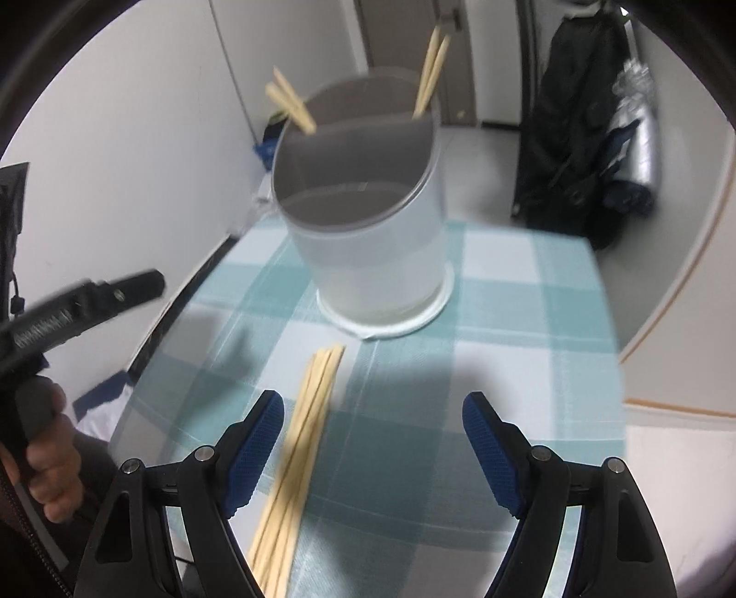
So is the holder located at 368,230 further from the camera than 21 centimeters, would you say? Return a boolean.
False

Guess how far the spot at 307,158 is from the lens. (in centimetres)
17.1

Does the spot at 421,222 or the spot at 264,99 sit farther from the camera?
spot at 264,99

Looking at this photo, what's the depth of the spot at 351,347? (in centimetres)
21.9

